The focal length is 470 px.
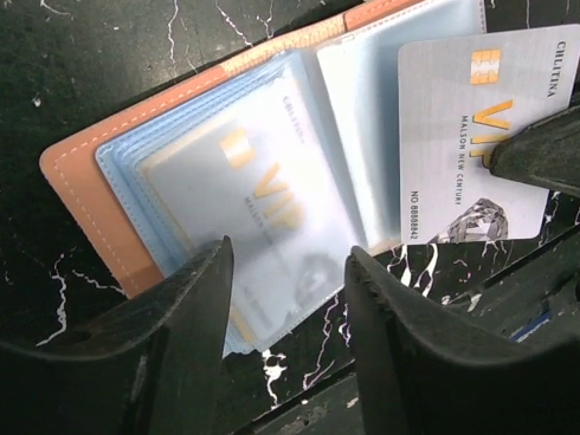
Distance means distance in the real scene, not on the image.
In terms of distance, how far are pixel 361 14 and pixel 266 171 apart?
0.060m

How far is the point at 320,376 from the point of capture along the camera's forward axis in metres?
0.231

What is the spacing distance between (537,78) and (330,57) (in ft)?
0.214

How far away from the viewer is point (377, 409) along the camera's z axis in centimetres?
9.9

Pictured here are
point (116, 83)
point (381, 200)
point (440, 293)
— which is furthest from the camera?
point (440, 293)

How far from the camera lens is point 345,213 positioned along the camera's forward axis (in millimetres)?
177

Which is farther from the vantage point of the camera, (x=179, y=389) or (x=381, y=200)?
(x=381, y=200)

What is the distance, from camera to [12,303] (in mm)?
138

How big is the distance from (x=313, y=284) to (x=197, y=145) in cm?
7.7

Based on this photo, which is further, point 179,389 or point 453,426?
point 179,389

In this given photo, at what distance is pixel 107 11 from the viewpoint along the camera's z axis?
0.118 m

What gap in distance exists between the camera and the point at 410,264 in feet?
0.758

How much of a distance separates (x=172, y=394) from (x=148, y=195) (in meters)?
0.066

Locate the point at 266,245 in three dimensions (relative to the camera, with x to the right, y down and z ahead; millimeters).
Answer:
(-8, 10, 163)

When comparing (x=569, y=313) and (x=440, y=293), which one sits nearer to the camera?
(x=440, y=293)

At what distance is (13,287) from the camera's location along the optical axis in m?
0.136

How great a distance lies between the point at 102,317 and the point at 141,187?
0.174ft

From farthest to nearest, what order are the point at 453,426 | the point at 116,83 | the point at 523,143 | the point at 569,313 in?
the point at 569,313
the point at 523,143
the point at 116,83
the point at 453,426

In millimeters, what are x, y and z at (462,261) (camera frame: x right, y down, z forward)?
(94, 24, 255)

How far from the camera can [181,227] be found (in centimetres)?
14.3

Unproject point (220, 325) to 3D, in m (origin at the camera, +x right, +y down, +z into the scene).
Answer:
(-0.020, 0.031, 0.136)

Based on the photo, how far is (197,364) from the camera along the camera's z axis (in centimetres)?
10.5
